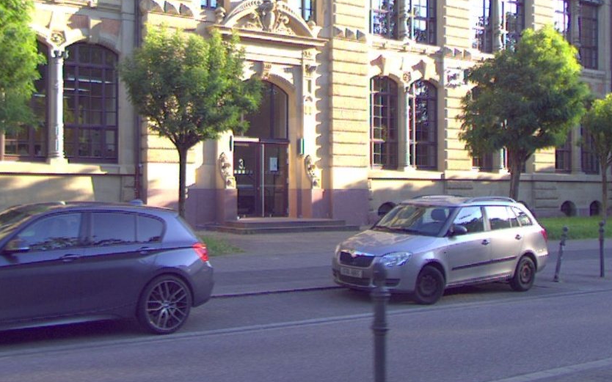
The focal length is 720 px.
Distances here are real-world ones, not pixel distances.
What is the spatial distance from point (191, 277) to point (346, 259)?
3.21 metres

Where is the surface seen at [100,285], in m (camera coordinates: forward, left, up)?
(7.74, 2.25, -1.00)

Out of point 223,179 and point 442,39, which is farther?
point 442,39

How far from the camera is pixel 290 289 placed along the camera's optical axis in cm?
1112

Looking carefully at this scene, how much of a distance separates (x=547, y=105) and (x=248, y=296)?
14878mm

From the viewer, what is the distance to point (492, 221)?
12209 millimetres

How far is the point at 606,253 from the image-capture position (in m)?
17.5

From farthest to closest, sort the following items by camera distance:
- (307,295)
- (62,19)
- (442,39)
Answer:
(442,39), (62,19), (307,295)

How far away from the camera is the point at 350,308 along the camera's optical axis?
9887 mm

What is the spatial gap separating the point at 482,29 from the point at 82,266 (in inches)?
1292

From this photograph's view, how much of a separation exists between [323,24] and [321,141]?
4.00 meters

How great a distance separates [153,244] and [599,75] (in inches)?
1332

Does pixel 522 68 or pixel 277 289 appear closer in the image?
pixel 277 289

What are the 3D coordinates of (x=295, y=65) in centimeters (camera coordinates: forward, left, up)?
(2526, 42, 420)

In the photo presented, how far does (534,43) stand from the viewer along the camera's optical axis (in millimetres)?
22275

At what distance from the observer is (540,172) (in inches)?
1348

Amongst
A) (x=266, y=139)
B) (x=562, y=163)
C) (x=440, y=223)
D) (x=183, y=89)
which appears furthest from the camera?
(x=562, y=163)

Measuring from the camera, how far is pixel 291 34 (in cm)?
2473

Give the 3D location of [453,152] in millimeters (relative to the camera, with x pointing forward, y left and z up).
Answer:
(30756, -5962, 1529)

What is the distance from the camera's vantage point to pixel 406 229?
11214 millimetres

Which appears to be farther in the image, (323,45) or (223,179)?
(323,45)

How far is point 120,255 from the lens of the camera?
7811 millimetres

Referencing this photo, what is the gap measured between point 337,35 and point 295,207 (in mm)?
6158
